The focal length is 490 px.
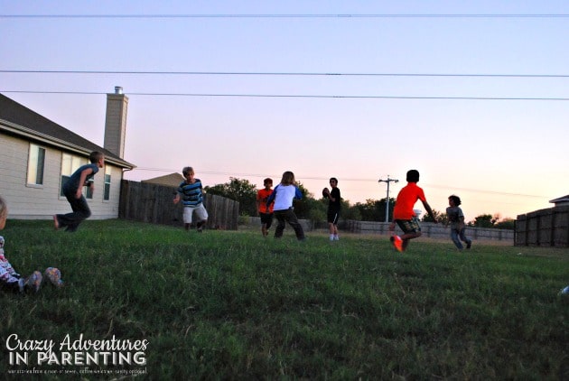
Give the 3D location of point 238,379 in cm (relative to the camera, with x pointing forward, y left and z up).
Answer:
(292, 27, -112)

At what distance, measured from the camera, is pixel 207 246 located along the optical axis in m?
6.73

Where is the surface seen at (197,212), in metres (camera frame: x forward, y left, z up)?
(12.13, 2.14, -0.54)

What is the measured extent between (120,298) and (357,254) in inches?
148

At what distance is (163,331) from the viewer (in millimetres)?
3611

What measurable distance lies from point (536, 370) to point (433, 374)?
633mm

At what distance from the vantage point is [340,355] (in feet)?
10.7

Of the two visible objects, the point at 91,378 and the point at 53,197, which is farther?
the point at 53,197

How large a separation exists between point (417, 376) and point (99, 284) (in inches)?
114

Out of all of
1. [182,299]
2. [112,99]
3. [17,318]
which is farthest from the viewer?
[112,99]

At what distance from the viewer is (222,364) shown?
121 inches

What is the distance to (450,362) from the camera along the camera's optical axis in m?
3.12

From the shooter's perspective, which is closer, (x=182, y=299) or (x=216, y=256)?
(x=182, y=299)

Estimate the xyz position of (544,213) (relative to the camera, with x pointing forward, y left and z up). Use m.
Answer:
(19.75, -10.38, -0.92)

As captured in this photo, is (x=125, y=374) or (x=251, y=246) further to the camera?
(x=251, y=246)

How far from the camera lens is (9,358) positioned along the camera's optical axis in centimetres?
304

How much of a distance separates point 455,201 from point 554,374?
1152 cm

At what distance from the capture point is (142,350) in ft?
10.6

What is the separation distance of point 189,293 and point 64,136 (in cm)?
1884

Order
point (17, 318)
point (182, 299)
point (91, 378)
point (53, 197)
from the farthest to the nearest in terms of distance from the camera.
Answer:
1. point (53, 197)
2. point (182, 299)
3. point (17, 318)
4. point (91, 378)

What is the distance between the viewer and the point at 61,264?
507 cm

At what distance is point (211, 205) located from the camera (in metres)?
27.6

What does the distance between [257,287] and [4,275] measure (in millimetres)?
2167
